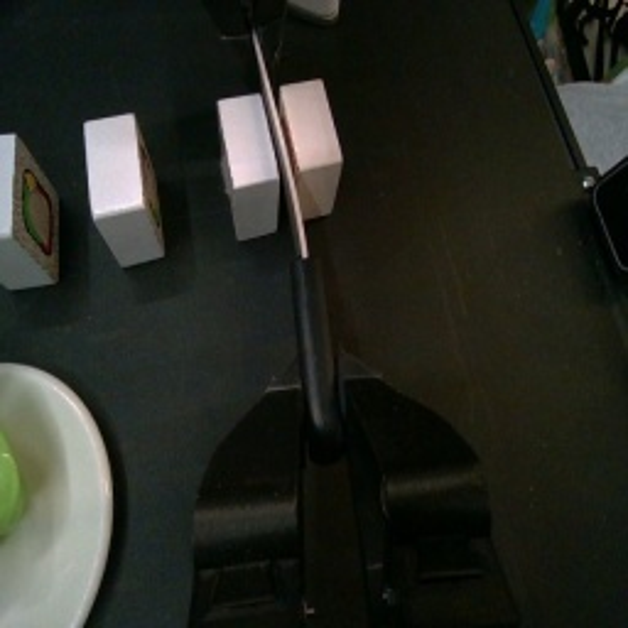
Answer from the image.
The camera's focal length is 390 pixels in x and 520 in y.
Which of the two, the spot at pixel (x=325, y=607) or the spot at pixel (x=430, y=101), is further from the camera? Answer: spot at pixel (x=430, y=101)
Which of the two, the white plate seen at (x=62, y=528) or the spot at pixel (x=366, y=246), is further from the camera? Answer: spot at pixel (x=366, y=246)
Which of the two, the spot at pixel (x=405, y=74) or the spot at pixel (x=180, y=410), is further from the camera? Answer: spot at pixel (x=405, y=74)
